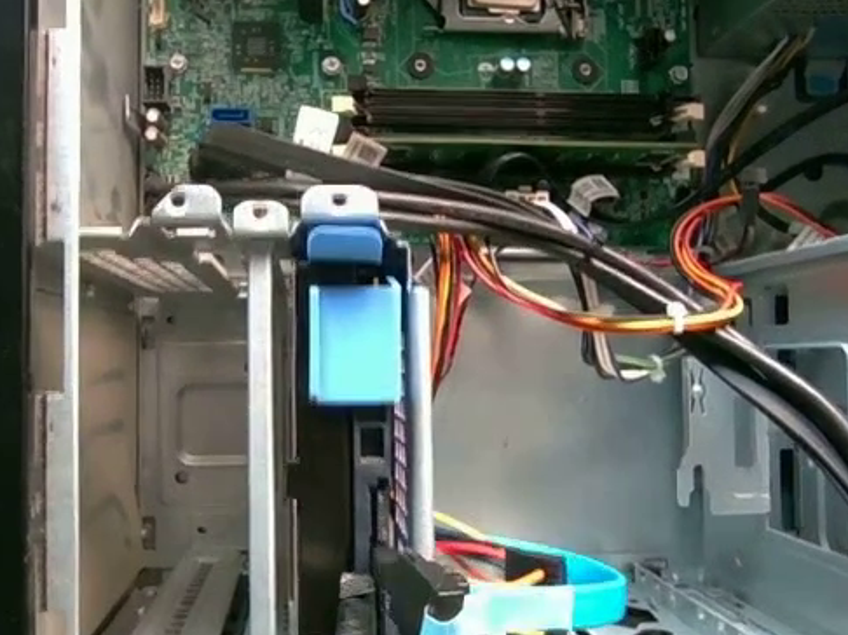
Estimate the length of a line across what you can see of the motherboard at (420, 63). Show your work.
True size ≈ 24.2 cm
Opposite edges: (145, 63), (690, 63)
Size in the image = 690 - 145 = 545 px
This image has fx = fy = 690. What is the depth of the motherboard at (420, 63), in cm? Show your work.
Distance from the camera = focal length × true size / size in the image = 690 × 24.2 / 545 = 30.6 cm
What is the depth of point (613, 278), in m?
0.24
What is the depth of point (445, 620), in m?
0.12
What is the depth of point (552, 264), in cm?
31.6
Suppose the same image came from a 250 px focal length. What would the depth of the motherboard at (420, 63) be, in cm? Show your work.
Distance from the camera = focal length × true size / size in the image = 250 × 24.2 / 545 = 11.1 cm
